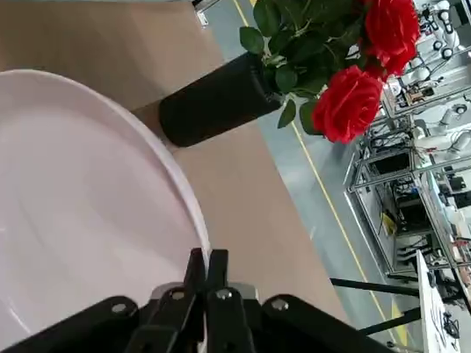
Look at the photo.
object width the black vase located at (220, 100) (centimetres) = 9.1
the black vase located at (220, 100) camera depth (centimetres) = 50.1
